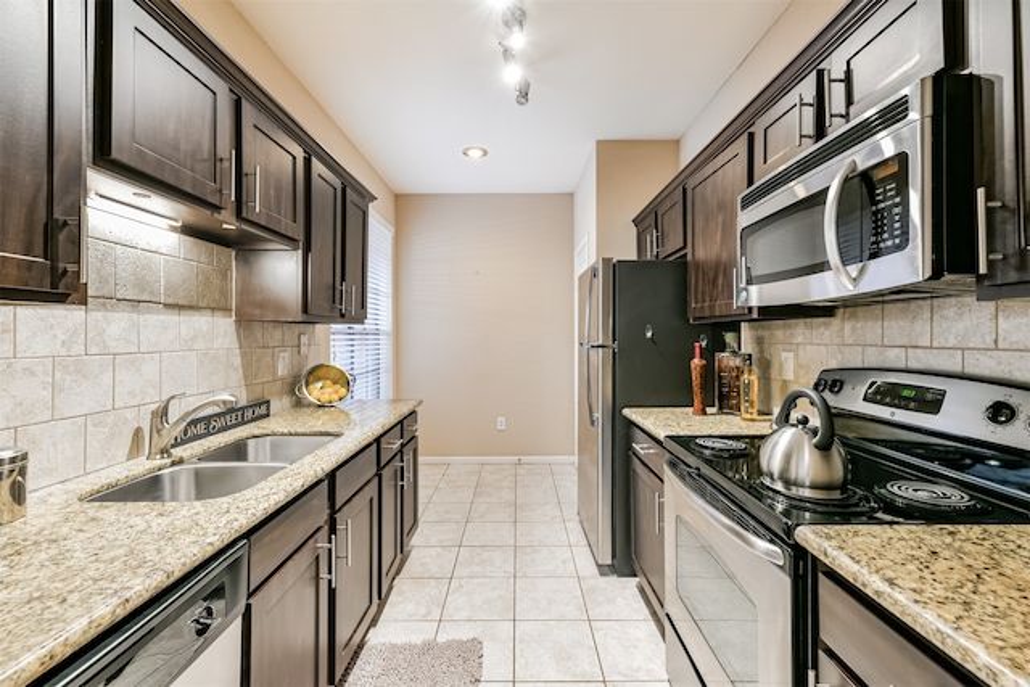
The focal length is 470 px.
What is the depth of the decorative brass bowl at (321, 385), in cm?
268.6
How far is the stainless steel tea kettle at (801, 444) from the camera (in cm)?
113.2
